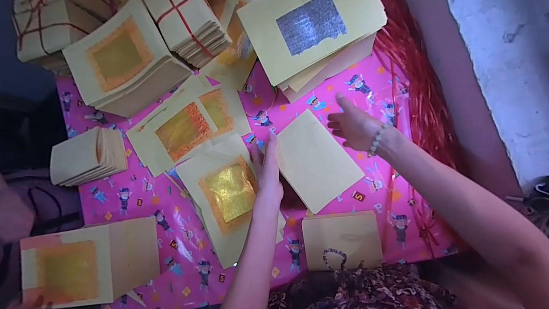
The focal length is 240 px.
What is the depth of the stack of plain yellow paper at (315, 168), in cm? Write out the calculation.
Endpoints: (286, 126), (340, 194)
Actual size ≈ 16.1 cm
Size in the image = √((340 - 286)² + (194 - 126)²) = 87 px
Distance = focal length × actual size / size in the image = 240 × 16.1 / 87 = 44.4 cm
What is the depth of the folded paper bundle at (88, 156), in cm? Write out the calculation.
Endpoints: (49, 168), (124, 146)
Actual size ≈ 21.6 cm
Size in the image = √((124 - 49)² + (168 - 146)²) = 78 px
Distance = focal length × actual size / size in the image = 240 × 21.6 / 78 = 66.5 cm
